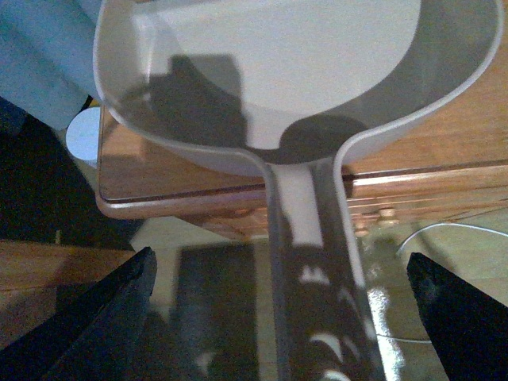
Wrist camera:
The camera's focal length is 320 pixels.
how far away is the dustpan at pixel (278, 63) from the camera in this shot
Answer in a sentence.
Answer: The distance between the lens and the dustpan at pixel (278, 63) is 0.22 m.
Is it an upward or downward move in the gripper's image to point at the dustpan at pixel (278, 63)? Answer in a sentence.
Answer: The gripper, to aim squarely at the dustpan at pixel (278, 63), must move in the image up.
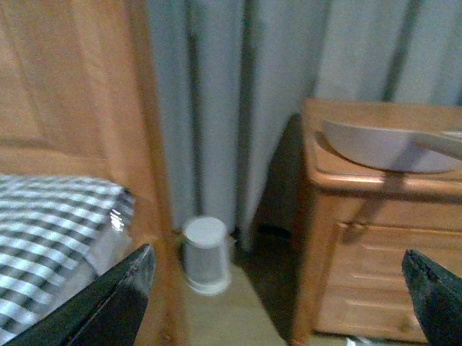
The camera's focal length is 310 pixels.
how far away is the checked cloth at pixel (46, 227) from the camera in this shot
Answer in a sentence.
Answer: The distance between the lens and the checked cloth at pixel (46, 227) is 0.32 m.
